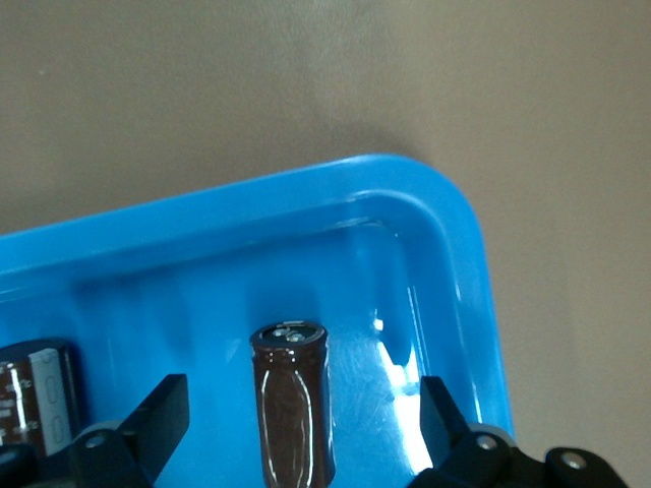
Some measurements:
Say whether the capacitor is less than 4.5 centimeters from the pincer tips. yes
